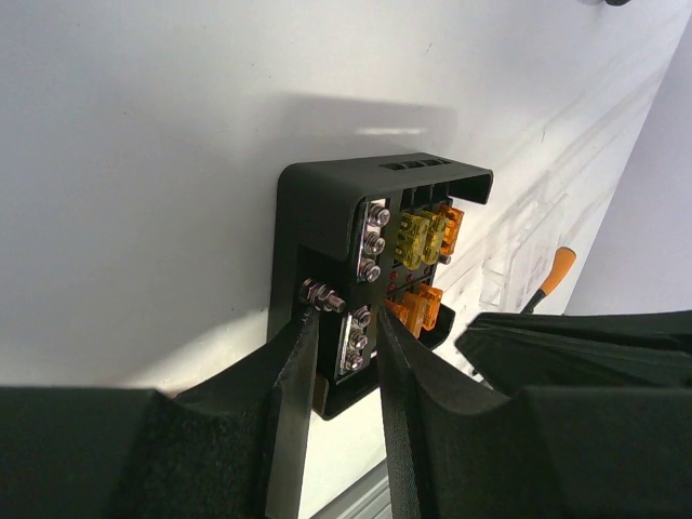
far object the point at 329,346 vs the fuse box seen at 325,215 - The point at 329,346.
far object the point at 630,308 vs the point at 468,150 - The point at 630,308.
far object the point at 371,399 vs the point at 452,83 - The point at 371,399.
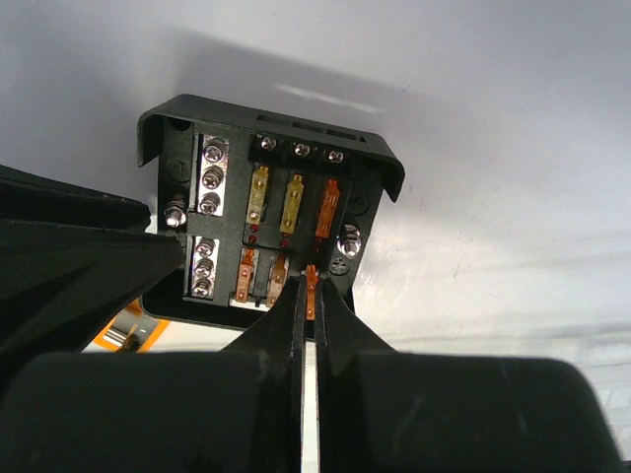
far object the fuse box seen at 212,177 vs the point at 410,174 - The point at 410,174.
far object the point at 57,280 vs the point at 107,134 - The point at 107,134.
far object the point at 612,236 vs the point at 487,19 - The point at 612,236.
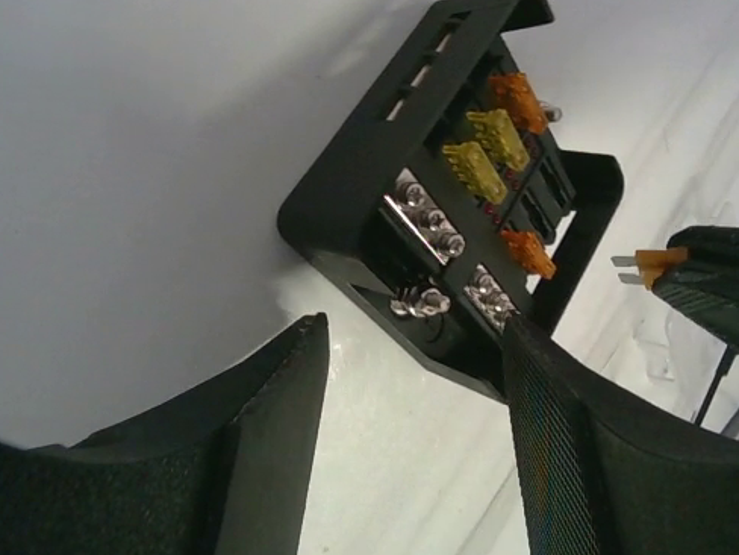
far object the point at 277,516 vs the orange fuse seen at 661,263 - The orange fuse seen at 661,263.
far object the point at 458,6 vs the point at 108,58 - The point at 458,6.
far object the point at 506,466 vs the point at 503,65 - The point at 506,466.
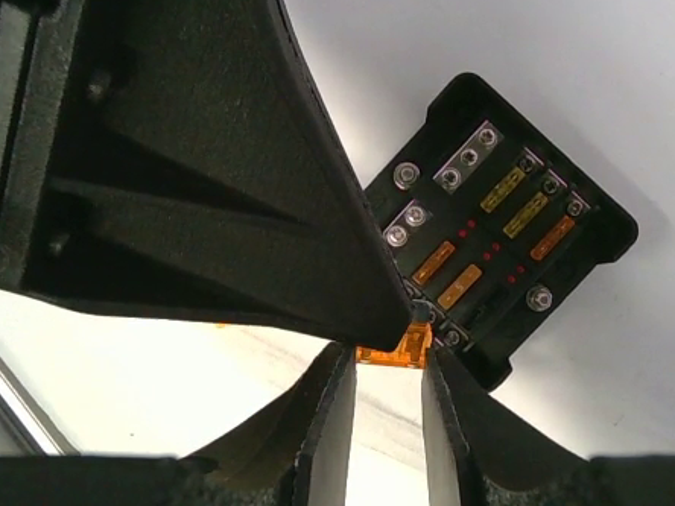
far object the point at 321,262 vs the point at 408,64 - The point at 408,64.
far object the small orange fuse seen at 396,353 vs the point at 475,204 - The point at 475,204.
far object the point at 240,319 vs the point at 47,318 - The point at 47,318.
